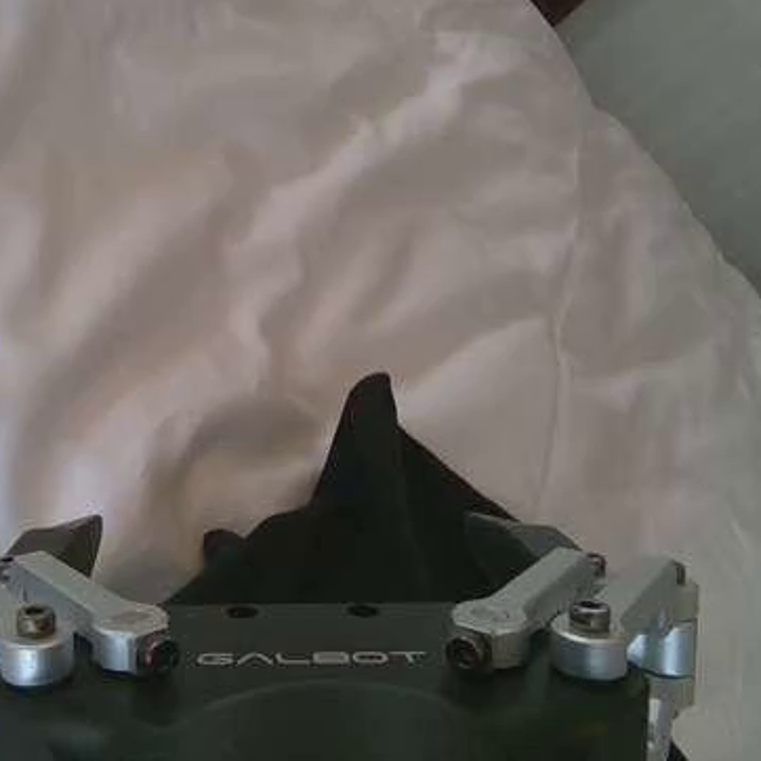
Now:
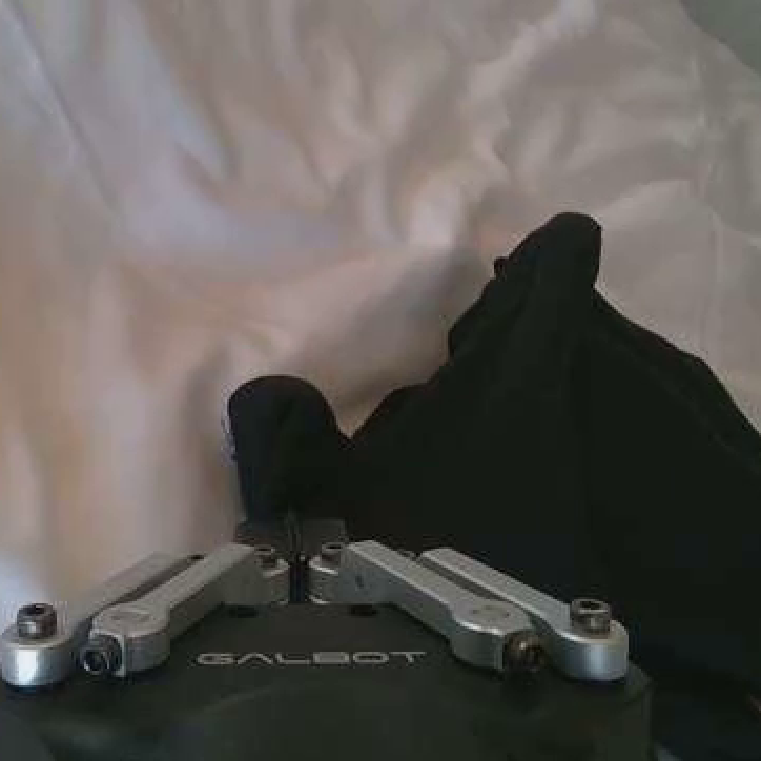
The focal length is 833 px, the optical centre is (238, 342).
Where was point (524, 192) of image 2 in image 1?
[298, 377]
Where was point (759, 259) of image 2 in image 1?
[615, 417]
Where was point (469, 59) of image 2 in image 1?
[264, 180]
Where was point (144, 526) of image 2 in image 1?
out of view
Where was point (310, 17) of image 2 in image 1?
out of view
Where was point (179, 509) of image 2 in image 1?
out of view
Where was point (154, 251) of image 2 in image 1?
out of view
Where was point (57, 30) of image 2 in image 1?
out of view
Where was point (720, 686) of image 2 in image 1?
out of view
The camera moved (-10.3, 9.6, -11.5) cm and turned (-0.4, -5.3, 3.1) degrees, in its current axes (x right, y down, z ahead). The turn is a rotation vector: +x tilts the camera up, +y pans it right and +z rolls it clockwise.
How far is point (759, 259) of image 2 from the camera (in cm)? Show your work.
Same point in image 1: (615, 417)
Lens distortion: small
With the camera's turn undone = (615, 417) rotated by (0.4, 5.3, -3.1) degrees = (716, 391)
Parallax in y = 391 - 259 = 132 px
Pixels from centre = 391 - 342 = 49 px
Depth = (focal length * move down - pixels from centre * move ahead) / parallax = (833 * 9.6 - 49 * (-11.5)) / 132 = (7996.8 - (-563.5)) / 132 = 8560.3 / 132 = 64.9 cm
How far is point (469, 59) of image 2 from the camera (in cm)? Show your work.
Same point in image 1: (264, 180)
Lens distortion: small
With the camera's turn undone = (264, 180) rotated by (0.4, 5.3, -3.1) degrees = (333, 170)
Parallax in x = 333 - 469 = -136 px
Pixels from centre = 333 - 238 = 95 px
Depth = (focal length * move right - pixels from centre * move ahead) / parallax = (833 * (-10.3) - 95 * (-11.5)) / (-136) = (-8579.9 - (-1092.5)) / (-136) = -7487.4 / (-136) = 55.1 cm
